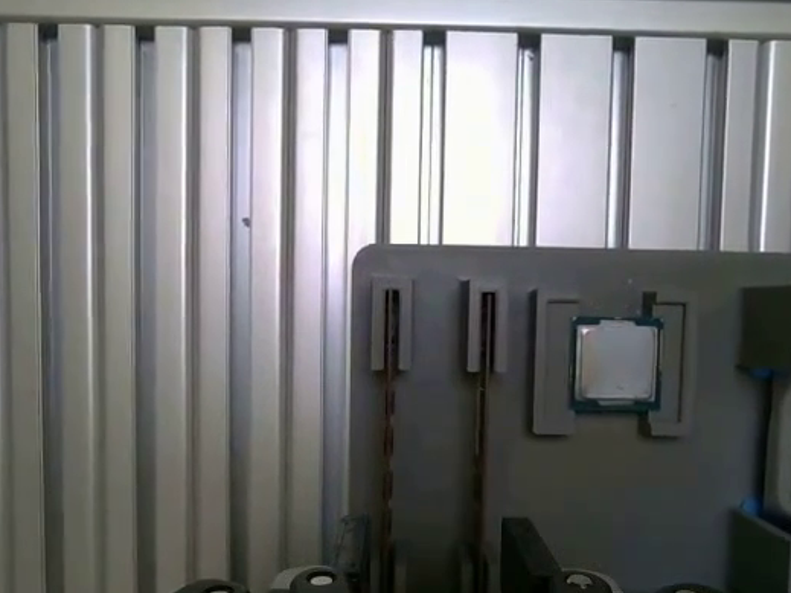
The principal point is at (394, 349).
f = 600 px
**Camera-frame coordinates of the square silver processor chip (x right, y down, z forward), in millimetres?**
87, 11, 236

